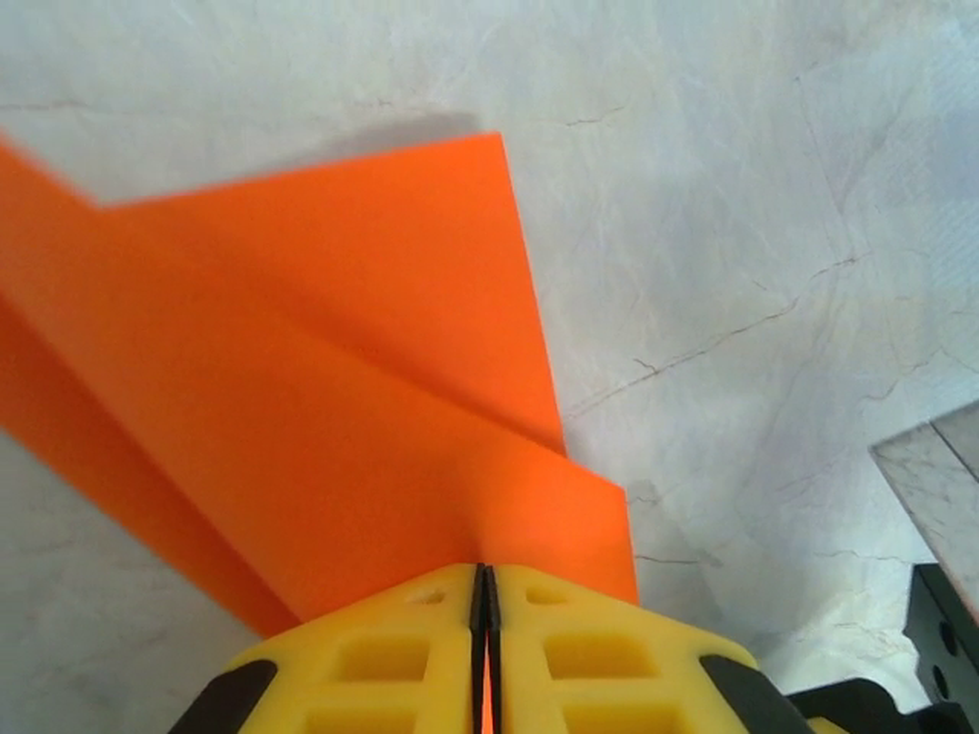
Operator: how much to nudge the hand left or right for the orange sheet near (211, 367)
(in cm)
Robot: 3.5 to the left
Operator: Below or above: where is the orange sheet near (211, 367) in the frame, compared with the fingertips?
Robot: above
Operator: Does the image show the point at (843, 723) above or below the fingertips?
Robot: below
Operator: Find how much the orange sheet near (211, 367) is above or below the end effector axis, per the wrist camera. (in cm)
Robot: 3.9 up
